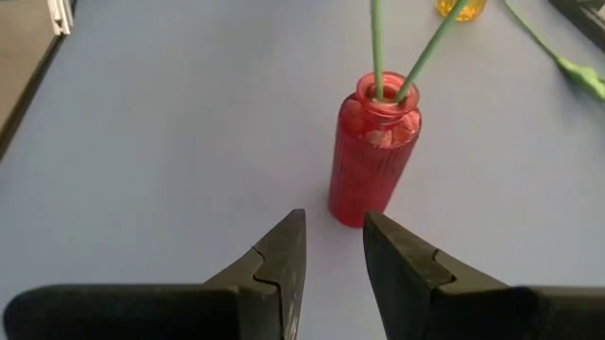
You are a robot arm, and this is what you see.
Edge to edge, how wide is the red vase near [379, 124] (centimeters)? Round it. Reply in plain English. Somewhere near 5 cm.
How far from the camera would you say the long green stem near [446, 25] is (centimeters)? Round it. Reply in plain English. 13 cm.
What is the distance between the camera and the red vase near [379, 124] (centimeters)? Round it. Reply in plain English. About 17 cm from the camera.
